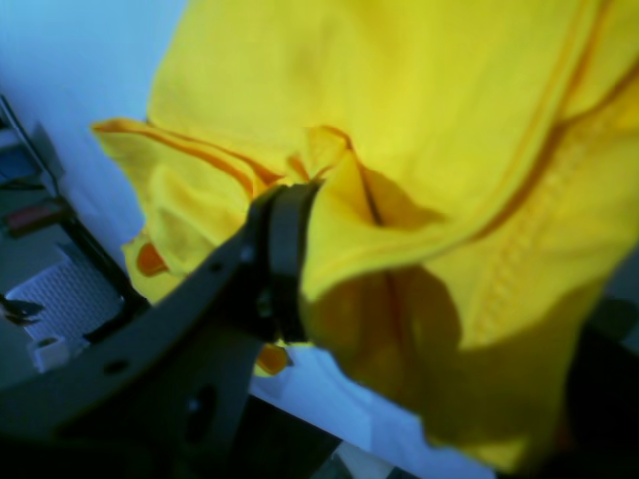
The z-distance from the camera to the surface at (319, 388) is 29 cm.
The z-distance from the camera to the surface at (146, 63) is 22 cm.
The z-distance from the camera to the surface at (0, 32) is 49 cm.
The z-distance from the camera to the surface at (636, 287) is 8 cm.
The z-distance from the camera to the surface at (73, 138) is 49 cm.
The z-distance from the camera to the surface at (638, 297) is 8 cm.
